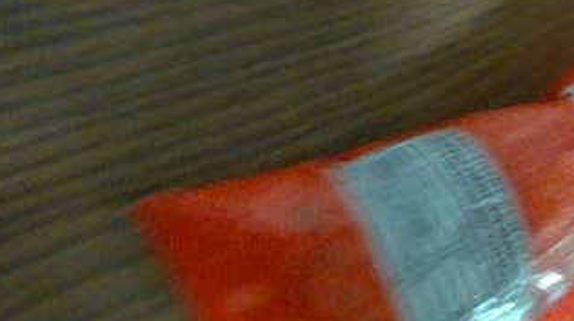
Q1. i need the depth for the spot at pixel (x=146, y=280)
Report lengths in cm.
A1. 10.9 cm.

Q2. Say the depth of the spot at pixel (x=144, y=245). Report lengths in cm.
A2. 10.9 cm.

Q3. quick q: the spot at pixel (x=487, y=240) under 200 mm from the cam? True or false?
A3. True.

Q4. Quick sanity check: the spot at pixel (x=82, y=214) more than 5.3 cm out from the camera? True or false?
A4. True.

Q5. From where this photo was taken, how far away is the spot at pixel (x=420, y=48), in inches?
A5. 5.6 in.

